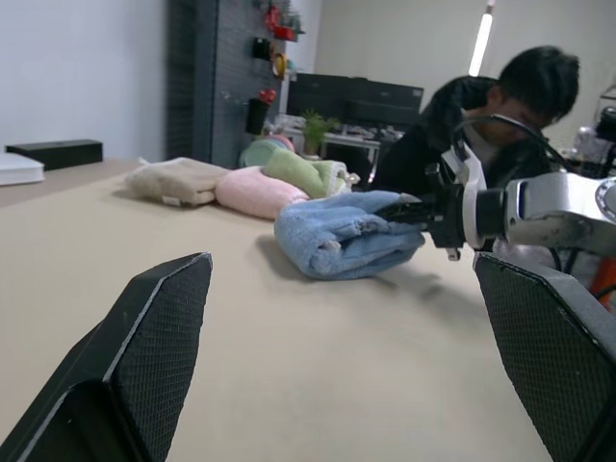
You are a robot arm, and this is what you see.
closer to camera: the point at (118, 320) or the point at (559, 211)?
point at (118, 320)

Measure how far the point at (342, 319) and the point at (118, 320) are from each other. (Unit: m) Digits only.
0.253

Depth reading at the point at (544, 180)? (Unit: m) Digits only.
0.319

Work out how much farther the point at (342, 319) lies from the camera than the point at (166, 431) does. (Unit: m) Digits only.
0.234

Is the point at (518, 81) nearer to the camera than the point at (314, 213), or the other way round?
point at (314, 213)

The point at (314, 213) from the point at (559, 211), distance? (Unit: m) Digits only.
0.229

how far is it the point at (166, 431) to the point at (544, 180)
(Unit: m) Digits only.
0.346

